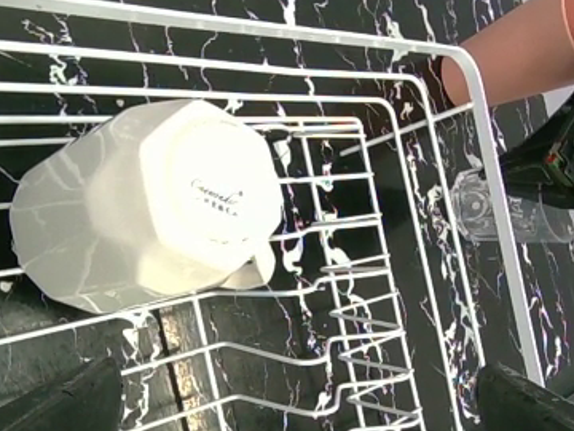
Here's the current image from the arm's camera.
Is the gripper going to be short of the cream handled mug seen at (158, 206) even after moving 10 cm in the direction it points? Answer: No
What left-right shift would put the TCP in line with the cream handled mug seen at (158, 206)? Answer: Left by 4.9 cm
